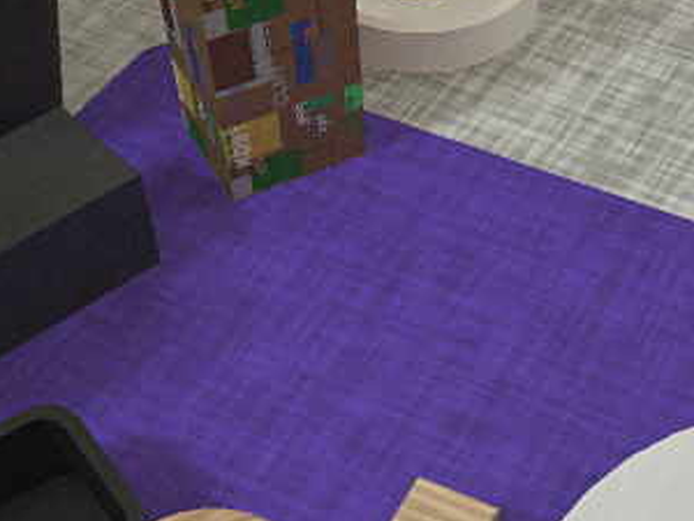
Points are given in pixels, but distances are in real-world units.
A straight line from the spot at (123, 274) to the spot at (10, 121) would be 0.11 m long.
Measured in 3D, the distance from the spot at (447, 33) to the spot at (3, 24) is 0.23 m.
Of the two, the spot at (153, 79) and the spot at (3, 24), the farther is the spot at (153, 79).
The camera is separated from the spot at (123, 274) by 0.68 m.
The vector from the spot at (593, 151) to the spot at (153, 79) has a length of 0.25 m.
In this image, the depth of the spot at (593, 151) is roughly 0.74 m.
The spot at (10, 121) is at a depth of 0.73 m.
